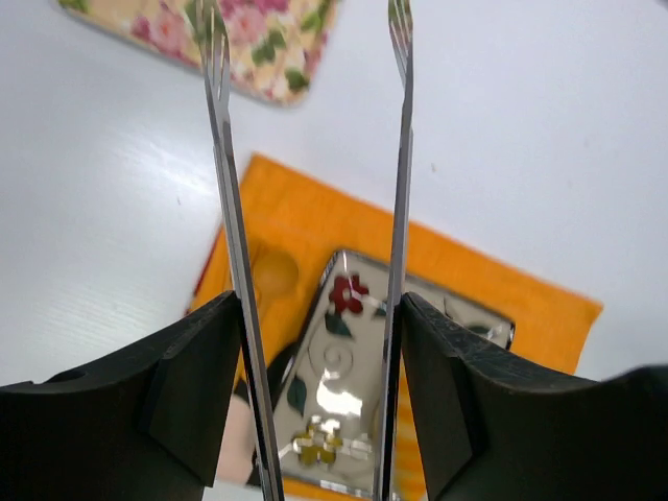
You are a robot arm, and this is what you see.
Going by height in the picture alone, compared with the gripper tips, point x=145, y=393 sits lower.
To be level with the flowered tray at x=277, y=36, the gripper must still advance 11.6 in.
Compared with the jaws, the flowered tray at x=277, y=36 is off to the left.
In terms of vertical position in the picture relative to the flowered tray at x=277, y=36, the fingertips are further down.
